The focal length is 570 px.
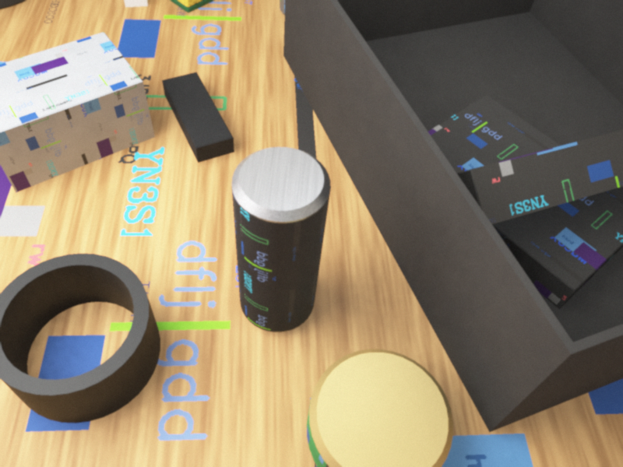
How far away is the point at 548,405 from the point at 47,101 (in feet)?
1.355

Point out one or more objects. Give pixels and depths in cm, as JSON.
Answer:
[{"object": "can", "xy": [279, 234], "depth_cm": 29.7}, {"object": "box", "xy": [547, 177], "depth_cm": 37.5}]

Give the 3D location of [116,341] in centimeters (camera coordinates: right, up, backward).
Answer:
(-13.2, -7.3, -38.3)

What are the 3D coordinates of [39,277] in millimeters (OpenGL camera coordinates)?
(-170, -27, -355)

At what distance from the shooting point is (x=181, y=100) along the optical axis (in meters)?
0.499

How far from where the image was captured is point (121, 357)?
0.326 meters

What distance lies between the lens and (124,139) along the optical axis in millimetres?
478

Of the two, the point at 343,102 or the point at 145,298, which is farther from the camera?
the point at 343,102

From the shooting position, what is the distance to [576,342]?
0.271m

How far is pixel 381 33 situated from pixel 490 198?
0.978ft

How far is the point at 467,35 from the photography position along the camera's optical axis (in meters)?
0.613

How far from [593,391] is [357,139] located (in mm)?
246

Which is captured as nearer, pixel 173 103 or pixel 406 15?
pixel 173 103

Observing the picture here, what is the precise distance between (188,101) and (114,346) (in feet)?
0.744

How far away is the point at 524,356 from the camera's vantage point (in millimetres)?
304

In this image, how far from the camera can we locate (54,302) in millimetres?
381

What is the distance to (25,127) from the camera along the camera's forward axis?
414 mm

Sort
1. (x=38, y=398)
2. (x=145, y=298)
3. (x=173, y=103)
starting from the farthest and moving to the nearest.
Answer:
(x=173, y=103)
(x=145, y=298)
(x=38, y=398)
